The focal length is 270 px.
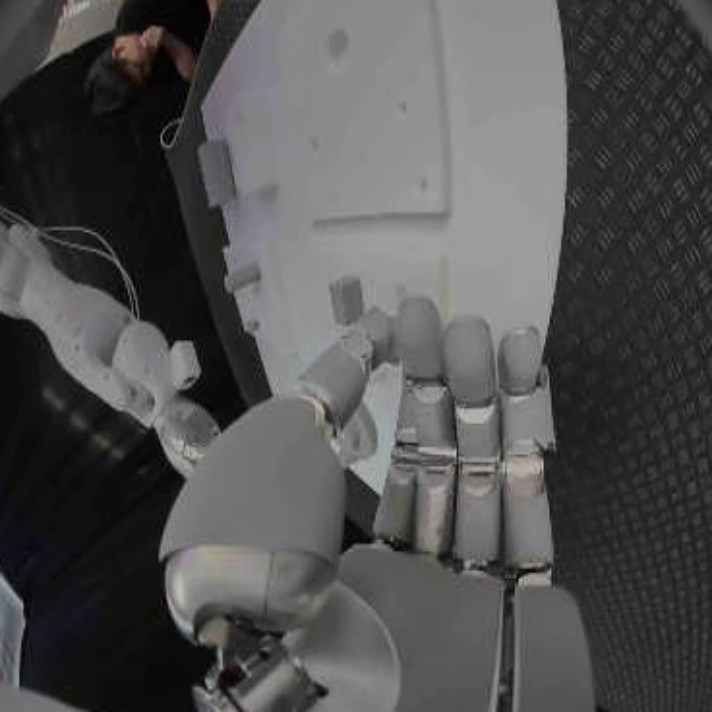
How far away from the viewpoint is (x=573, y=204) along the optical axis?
75 millimetres

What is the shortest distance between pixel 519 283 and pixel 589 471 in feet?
0.288

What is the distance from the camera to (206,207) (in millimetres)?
385

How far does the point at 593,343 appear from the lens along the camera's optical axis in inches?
3.31

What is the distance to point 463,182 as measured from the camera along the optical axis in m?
0.104

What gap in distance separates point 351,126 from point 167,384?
34.0 centimetres

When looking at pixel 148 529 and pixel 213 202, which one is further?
pixel 148 529

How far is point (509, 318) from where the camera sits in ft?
0.362

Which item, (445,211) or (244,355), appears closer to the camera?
(445,211)

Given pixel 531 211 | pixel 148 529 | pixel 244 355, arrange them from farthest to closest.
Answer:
1. pixel 148 529
2. pixel 244 355
3. pixel 531 211

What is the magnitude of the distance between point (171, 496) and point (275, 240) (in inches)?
53.30

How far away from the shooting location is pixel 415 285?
0.447ft

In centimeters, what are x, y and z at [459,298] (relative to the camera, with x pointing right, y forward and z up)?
(5.3, 12.7, 2.4)

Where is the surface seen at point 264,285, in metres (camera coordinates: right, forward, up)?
(-0.098, 0.267, 0.062)

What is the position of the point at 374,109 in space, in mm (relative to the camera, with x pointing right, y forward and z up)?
(9, 112, 101)

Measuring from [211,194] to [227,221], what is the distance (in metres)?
0.068

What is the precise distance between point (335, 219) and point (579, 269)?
144 mm

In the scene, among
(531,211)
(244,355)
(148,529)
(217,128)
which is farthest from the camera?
(148,529)

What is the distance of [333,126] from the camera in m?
0.134

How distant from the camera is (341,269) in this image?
0.178m

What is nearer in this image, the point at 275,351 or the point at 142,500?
the point at 275,351

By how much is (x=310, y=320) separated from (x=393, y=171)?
14.1 centimetres

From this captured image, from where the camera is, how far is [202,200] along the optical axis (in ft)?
1.280
